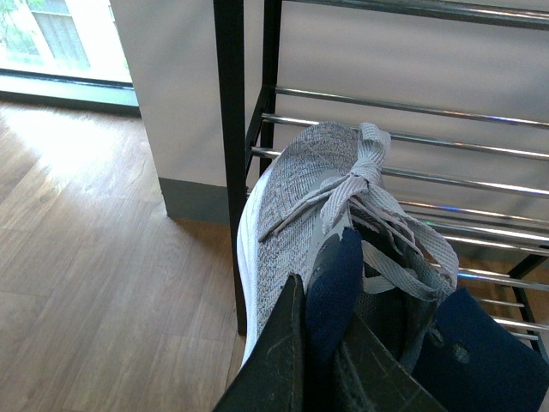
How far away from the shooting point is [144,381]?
21.50 inches

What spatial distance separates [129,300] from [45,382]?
17.0 centimetres

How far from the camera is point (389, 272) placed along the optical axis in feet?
0.441

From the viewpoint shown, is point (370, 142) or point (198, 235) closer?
point (370, 142)

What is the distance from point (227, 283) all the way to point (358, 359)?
619mm

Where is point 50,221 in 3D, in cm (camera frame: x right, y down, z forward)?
(-49.1, 2.2, 74.4)

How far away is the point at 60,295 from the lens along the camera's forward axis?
0.628m

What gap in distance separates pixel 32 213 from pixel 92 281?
25.4 cm

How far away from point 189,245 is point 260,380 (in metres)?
0.683

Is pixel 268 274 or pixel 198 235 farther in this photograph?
pixel 198 235

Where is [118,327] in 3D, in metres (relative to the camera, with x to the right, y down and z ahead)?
(-0.273, 0.204, 0.596)

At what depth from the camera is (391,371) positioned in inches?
2.48

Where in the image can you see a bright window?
(60, 44)

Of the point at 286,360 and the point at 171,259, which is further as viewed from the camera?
the point at 171,259

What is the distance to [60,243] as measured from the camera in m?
0.707

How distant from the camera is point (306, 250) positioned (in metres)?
0.135

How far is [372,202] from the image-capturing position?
140 mm

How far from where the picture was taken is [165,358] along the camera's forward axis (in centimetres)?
56.9
